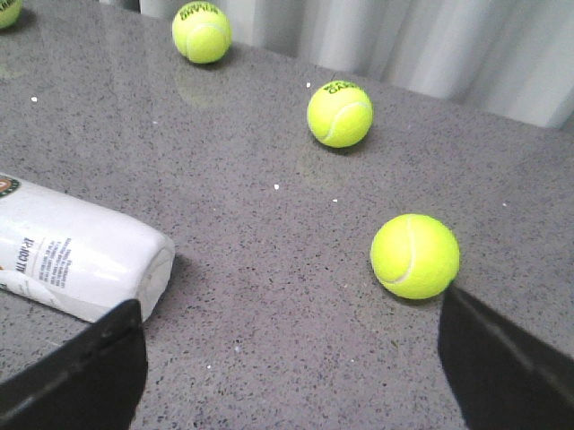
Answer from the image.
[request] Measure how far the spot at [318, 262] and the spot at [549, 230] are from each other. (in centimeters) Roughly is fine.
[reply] 24 centimeters
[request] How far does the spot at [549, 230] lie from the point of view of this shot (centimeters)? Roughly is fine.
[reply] 44 centimeters
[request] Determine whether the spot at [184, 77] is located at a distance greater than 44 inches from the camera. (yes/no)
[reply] no
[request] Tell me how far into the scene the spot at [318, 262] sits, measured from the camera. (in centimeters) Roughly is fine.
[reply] 37 centimeters
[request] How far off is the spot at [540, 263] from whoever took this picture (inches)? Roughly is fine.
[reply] 16 inches
